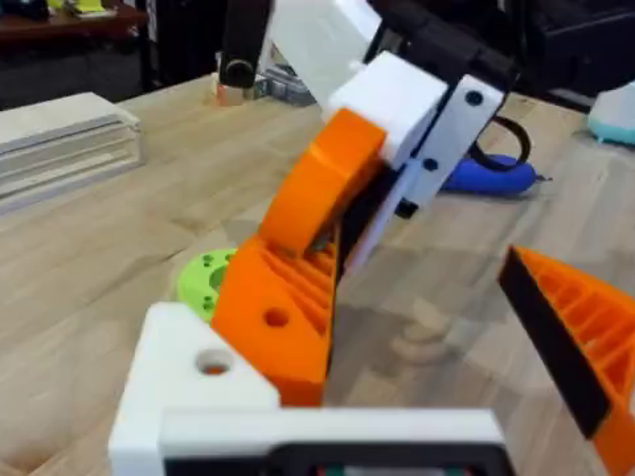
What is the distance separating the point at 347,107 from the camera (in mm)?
172

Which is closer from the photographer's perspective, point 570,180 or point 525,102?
point 570,180

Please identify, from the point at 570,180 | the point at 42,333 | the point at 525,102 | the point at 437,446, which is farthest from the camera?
the point at 525,102

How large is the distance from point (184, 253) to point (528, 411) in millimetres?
302

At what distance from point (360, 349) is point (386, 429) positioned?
0.292 m

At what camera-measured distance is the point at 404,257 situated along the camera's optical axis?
47.2 cm

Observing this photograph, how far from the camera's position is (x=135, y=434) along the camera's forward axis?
0.284 ft

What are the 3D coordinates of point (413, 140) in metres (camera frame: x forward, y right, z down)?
(0.195, 0.038, -0.038)

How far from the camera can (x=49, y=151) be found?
0.476m

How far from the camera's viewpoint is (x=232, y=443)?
3.32 inches

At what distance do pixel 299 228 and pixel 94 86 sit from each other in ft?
10.354

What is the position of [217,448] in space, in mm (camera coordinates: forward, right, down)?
(85, -18, 38)

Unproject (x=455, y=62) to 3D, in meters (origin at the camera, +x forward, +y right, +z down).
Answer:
(0.206, 0.057, -0.073)

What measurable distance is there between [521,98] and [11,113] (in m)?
0.797

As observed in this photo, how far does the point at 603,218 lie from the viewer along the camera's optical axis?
0.579m

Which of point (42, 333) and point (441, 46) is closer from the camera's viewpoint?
point (441, 46)

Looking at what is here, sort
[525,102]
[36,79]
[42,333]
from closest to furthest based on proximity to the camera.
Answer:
1. [42,333]
2. [525,102]
3. [36,79]

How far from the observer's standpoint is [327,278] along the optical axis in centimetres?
14.9

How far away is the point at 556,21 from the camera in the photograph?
0.941 feet

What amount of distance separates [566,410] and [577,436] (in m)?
0.020

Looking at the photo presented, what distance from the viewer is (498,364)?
0.381 m

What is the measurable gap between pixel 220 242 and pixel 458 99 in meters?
0.293

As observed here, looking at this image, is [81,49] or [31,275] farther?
[81,49]
